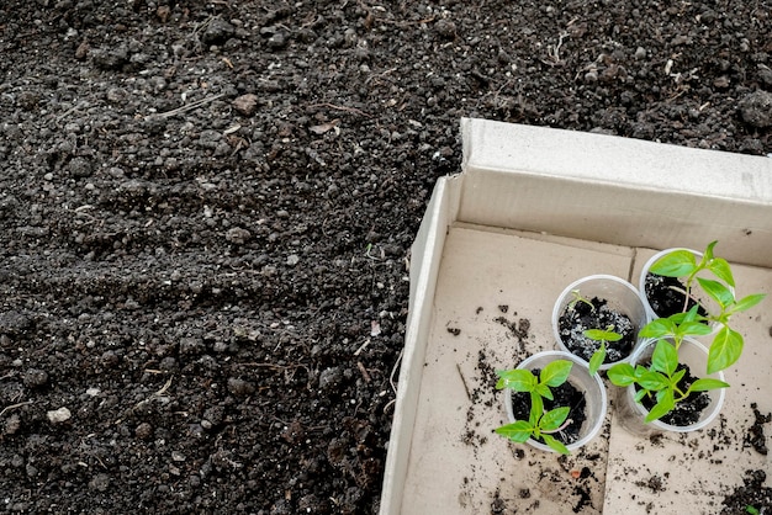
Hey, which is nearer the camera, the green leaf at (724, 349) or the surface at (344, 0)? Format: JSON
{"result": "green leaf at (724, 349)"}

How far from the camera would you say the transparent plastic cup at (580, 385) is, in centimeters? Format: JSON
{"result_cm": 84.9}

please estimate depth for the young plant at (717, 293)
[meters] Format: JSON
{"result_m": 0.754}

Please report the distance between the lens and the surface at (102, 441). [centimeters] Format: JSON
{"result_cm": 81.1}

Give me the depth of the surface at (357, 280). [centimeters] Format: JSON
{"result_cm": 85.0}

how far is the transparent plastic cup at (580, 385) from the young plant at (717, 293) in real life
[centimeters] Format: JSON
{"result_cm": 13.9}

